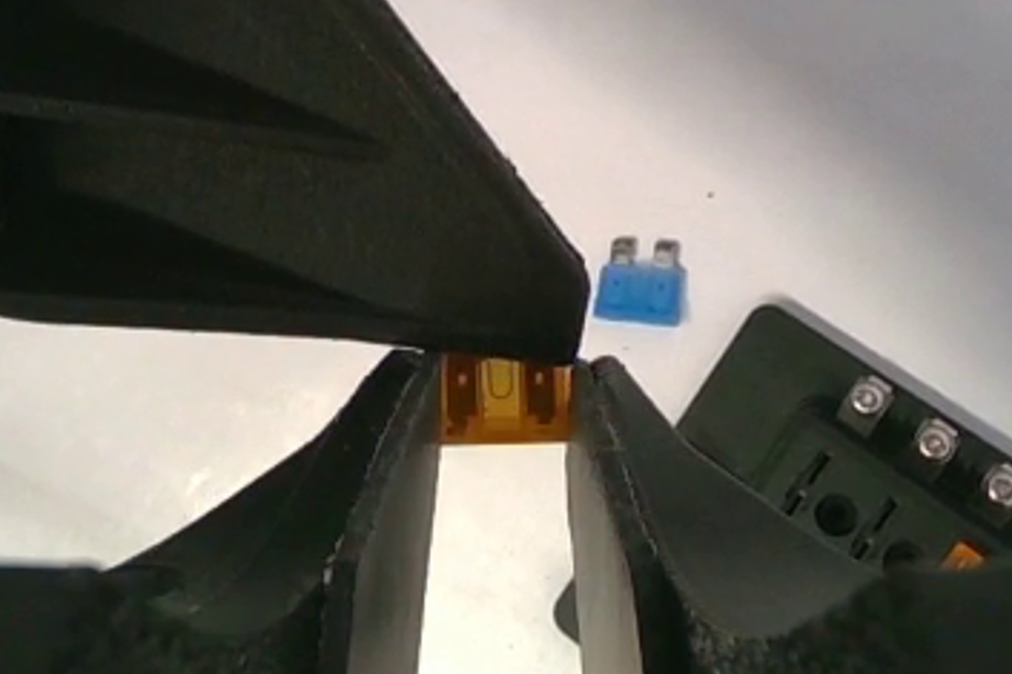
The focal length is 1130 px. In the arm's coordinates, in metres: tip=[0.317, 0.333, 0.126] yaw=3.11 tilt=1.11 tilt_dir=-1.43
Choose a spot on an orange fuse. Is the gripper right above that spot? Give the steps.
Orange fuse: at (511, 400)
Where the gripper would land: (664, 419)
Error right in the image ≈ 0.004 m
Error up in the image ≈ -0.003 m
Image right, in the arm's axes = (cos(yaw), sin(yaw)) = (cos(3.11), sin(3.11)) = (-1.000, 0.032)
Image up, in the arm's axes = (-sin(yaw), cos(yaw)) = (-0.032, -1.000)
Move = error right · image right + error up · image up = 0.004 · (-1.000, 0.032) + (-0.003) · (-0.032, -1.000) = (-0.004, 0.003) m
Target = tip + move = (0.317, 0.333) + (-0.004, 0.003) = (0.313, 0.336) m
Length of the move = √((-0.004)² + 0.003²) = 0.005 m
Lined up (within 0.02 m)? 0.005 < 0.02, so yes
